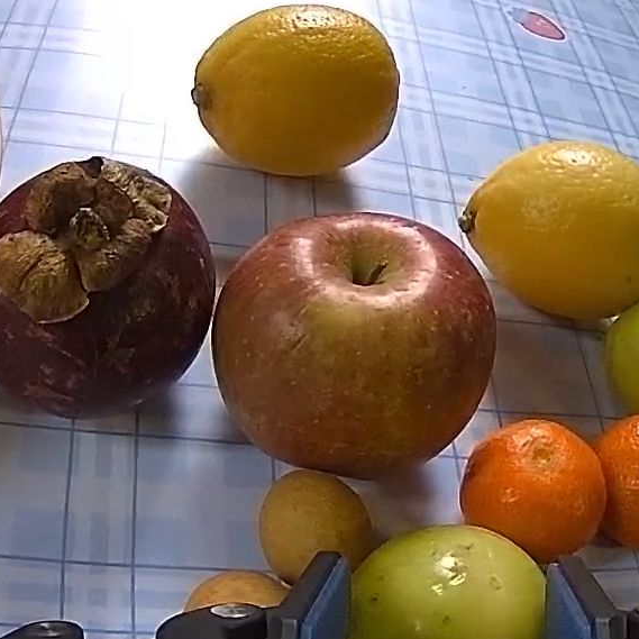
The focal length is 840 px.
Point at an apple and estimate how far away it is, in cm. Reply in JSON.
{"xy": [350, 330], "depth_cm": 16.5}
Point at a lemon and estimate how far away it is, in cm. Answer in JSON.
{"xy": [294, 88], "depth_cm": 22.5}
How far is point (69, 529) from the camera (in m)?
0.174
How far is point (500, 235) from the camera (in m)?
0.243
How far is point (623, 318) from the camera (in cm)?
24.1
